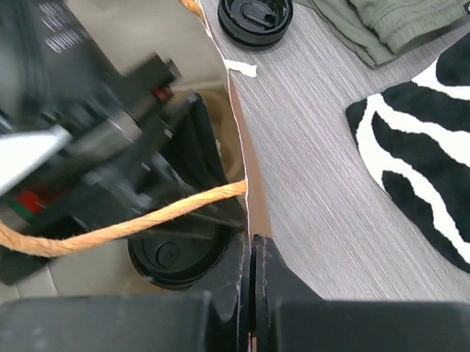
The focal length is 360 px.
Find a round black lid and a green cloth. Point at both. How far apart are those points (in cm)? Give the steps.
Round black lid: pixel (255, 9), depth ≈ 44.4 cm
Green cloth: pixel (381, 18), depth ≈ 45.2 cm
Offset in the image plane ≈ 15.8 cm
Depth offset = 45.2 − 44.4 = 0.8 cm
Total distance = √(offset in the image plane² + depth offset²) = √(15.8² + 0.8²) = 15.8 cm
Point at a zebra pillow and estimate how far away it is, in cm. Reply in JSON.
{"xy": [456, 142], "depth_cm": 37.6}
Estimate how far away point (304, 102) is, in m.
0.454
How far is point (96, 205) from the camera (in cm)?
11.0
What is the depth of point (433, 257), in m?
0.433
